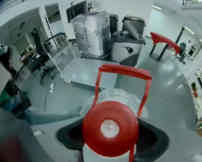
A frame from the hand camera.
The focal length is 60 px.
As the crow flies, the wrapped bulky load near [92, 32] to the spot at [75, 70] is 768 mm.
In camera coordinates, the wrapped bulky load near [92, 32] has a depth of 983 mm.
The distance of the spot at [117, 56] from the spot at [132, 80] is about 552 mm.
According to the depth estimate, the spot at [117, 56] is 1114 mm from the camera.
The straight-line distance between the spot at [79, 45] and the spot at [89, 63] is 513 mm.
